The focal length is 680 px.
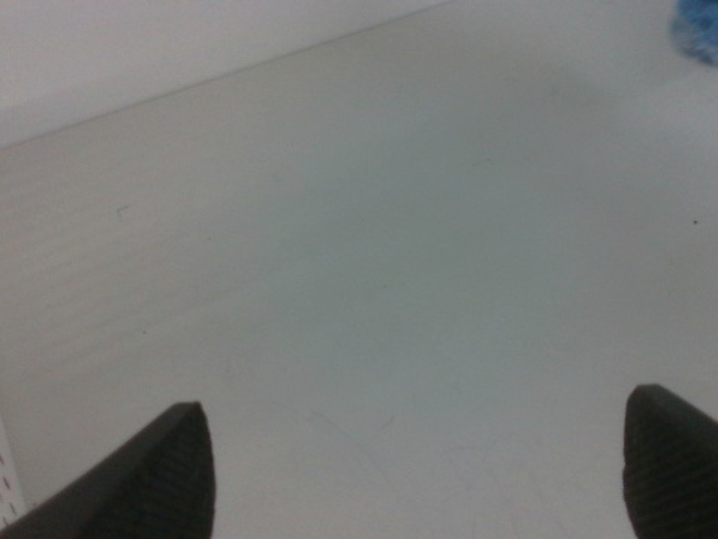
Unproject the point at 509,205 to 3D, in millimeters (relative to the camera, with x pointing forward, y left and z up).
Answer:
(502, -113, 48)

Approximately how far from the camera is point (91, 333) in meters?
0.468

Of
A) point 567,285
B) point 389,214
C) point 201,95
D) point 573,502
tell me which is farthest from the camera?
point 201,95

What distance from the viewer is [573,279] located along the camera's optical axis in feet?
1.472

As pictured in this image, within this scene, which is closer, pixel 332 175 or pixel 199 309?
pixel 199 309

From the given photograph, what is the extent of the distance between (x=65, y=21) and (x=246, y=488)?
15.19 inches

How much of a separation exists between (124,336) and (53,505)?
0.395 metres

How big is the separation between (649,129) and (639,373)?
0.239m

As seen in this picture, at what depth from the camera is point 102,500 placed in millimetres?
85

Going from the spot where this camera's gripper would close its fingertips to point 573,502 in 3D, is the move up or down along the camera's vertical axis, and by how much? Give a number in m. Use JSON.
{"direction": "down", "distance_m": 0.092}

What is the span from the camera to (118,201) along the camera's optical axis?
0.550 metres

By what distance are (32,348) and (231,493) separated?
18.3cm

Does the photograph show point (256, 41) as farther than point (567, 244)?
Yes

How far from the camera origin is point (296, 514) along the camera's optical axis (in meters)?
0.367

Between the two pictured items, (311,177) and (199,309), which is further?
(311,177)

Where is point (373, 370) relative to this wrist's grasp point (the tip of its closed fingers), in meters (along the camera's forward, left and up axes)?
(0.302, 0.003, -0.032)

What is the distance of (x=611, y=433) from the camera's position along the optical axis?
374 millimetres

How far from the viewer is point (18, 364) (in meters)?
0.457

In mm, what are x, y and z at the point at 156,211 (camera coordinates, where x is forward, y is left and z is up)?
(539, 157, 45)

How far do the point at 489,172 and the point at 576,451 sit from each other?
0.783 ft

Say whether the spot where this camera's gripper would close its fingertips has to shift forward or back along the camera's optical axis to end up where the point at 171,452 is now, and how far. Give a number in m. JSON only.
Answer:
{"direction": "back", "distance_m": 0.019}

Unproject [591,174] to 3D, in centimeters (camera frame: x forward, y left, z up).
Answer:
(51.5, -18.0, 7.4)

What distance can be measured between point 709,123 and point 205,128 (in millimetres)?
422

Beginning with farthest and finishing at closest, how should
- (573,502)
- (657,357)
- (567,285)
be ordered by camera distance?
(567,285) > (657,357) > (573,502)

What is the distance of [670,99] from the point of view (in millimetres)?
563

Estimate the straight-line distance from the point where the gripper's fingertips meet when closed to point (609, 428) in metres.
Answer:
0.294

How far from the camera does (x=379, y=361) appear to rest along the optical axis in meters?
0.425
